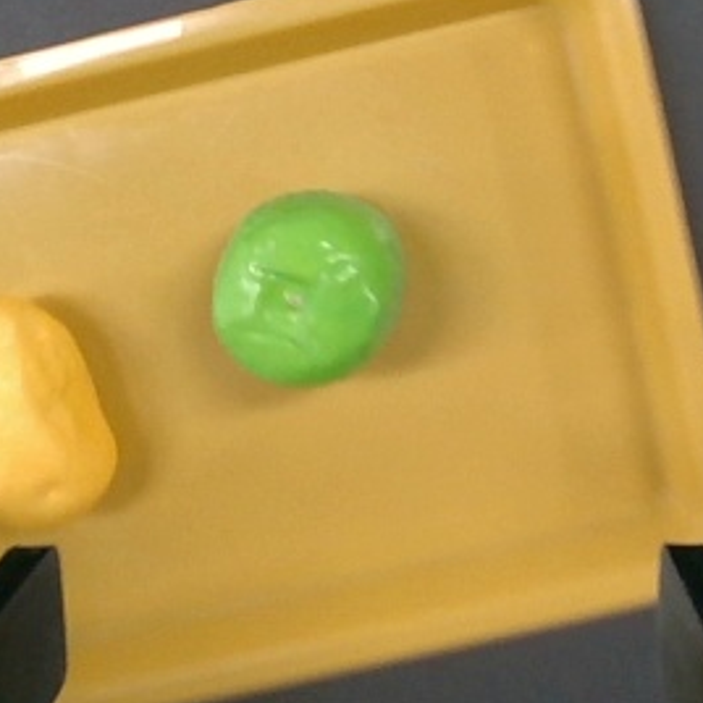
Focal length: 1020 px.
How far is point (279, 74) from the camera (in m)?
0.413
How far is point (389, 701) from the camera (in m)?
0.434
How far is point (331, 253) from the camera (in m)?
0.357
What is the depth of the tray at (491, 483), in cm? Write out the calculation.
Physical span ≈ 26.5 cm
Edges: (195, 14), (348, 670)
Span in pixels = √((348 − 195)² + (670 − 14)²) = 674 px
Depth = focal length × physical span / span in pixels = 1020 × 26.5 / 674 = 40.1 cm
